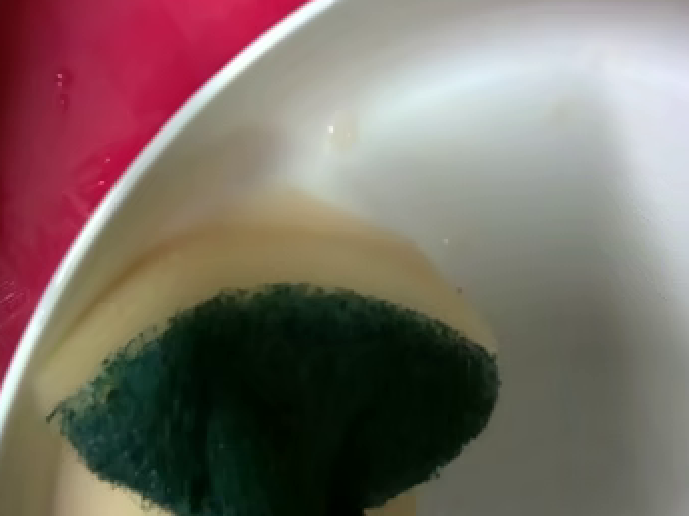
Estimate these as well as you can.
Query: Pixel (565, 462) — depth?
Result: 11.5 centimetres
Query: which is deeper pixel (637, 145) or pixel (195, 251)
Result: pixel (637, 145)
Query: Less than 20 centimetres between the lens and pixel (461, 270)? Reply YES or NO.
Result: YES
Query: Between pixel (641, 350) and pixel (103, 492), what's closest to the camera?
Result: pixel (103, 492)
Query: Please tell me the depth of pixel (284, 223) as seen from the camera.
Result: 9.3 centimetres
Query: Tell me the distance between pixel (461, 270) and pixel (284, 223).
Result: 3.0 centimetres
